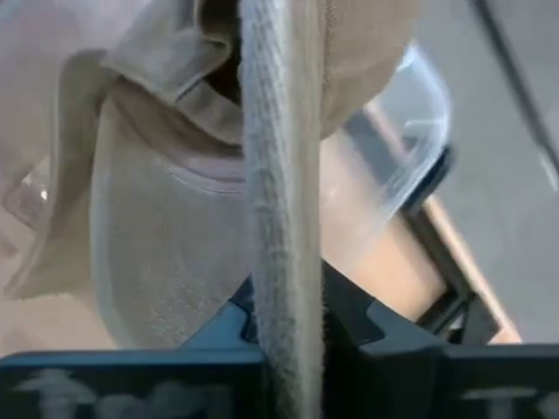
From the camera's point of view, is pixel [23, 163] or pixel [549, 44] farther away? Use a full sentence. Checking pixel [549, 44] against pixel [23, 163], the farther from the camera turns out to be pixel [549, 44].
Judging from the image, how far is pixel [377, 263] from pixel [23, 163]? Use a full sentence. Pixel [377, 263] and pixel [23, 163] are 0.336 metres apart.
Quick one: depth of pixel [365, 208]? Use a full sentence. The camera sees pixel [365, 208] at a depth of 0.388 metres.
Can you tell how much farther the camera is from pixel [401, 157] than from pixel [185, 179]? Use a full sentence. The extra depth of pixel [401, 157] over pixel [185, 179] is 0.177 metres.
